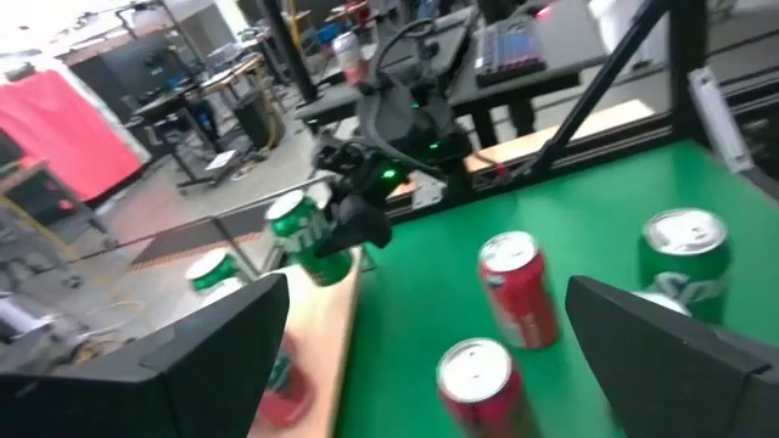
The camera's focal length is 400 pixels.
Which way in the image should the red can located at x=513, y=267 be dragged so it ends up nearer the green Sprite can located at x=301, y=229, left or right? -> left
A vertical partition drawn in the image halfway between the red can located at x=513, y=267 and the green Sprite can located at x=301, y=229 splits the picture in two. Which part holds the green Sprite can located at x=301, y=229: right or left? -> left
